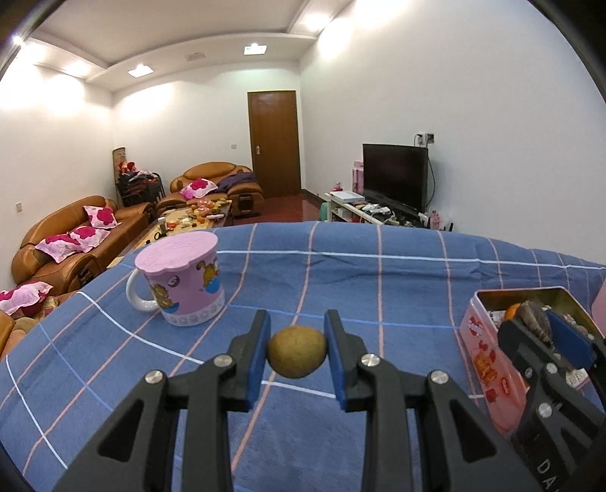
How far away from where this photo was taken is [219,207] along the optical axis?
6.754 ft

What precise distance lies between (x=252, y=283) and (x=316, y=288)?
0.09 m

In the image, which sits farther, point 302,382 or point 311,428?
point 302,382

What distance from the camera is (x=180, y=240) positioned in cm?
25.6

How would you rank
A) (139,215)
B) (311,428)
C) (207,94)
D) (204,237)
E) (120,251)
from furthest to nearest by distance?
1. (207,94)
2. (139,215)
3. (120,251)
4. (204,237)
5. (311,428)

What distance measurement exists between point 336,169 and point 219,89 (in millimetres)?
2704

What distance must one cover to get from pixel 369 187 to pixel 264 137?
273.9cm

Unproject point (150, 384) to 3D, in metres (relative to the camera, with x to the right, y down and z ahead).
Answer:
(-0.051, 0.044, 0.060)

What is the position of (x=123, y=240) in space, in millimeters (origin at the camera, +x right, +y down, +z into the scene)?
(-1857, -195, 1987)

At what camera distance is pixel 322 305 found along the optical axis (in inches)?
10.26

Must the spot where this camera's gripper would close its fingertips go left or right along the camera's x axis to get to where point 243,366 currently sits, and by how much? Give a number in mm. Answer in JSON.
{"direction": "left", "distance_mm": 19}

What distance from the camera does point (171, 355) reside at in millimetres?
195

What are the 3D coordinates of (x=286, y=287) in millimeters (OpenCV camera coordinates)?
(-12, 37, 292)

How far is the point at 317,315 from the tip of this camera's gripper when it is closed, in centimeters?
12.2

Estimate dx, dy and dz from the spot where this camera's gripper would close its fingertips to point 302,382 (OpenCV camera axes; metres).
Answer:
(0.005, 0.067, 0.042)

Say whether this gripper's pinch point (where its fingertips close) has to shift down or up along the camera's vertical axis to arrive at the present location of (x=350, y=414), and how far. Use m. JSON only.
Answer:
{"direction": "down", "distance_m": 0.083}

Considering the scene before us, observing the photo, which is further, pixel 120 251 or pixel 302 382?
pixel 120 251

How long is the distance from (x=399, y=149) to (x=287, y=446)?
178.2 centimetres

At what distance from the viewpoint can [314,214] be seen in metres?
3.34

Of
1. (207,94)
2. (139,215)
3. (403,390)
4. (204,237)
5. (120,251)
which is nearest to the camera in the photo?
(403,390)

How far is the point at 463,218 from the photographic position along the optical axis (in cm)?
116.9

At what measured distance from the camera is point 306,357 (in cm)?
9.6

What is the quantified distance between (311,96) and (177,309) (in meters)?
4.06

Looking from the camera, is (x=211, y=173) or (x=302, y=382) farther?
(x=211, y=173)

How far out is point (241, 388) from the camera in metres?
0.07

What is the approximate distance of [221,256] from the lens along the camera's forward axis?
1.128ft

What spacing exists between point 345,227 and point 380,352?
179 millimetres
